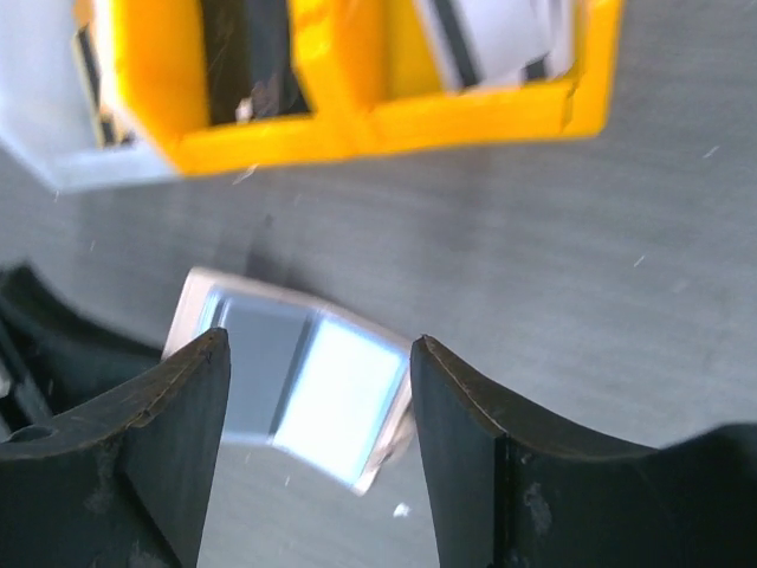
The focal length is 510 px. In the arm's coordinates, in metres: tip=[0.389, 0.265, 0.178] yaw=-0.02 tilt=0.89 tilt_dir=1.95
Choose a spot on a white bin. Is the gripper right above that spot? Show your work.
White bin: at (36, 111)
Spot straight below the gripper: (446, 294)
Offset right in the picture ≈ -0.274 m
Offset up in the picture ≈ 0.120 m
Picture right, in the arm's axes = (cos(yaw), sin(yaw)) = (cos(-0.02), sin(-0.02)) = (1.000, -0.020)
Picture up, in the arm's axes = (-sin(yaw), cos(yaw)) = (0.020, 1.000)
Move = offset right × picture right + offset up × picture up = -0.274 × (1.000, -0.020) + 0.120 × (0.020, 1.000) = (-0.272, 0.125) m
Goal = tip + move = (0.389, 0.265) + (-0.272, 0.125) = (0.117, 0.390) m
Length of the move = √((-0.272)² + 0.125²) = 0.299 m
Lined up (within 0.02 m)? 0.299 ≥ 0.02, so no
